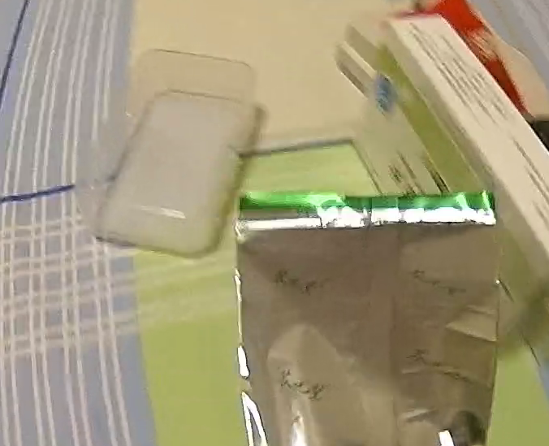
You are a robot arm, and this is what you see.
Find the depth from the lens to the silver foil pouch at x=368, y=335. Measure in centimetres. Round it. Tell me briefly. About 13 cm from the camera.
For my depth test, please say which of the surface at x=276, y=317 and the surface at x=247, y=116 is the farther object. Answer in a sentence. The surface at x=247, y=116 is further.
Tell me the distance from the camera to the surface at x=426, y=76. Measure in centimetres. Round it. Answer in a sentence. The surface at x=426, y=76 sits about 21 cm away.
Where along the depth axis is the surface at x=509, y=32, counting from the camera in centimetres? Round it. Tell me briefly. Estimated at 33 cm.
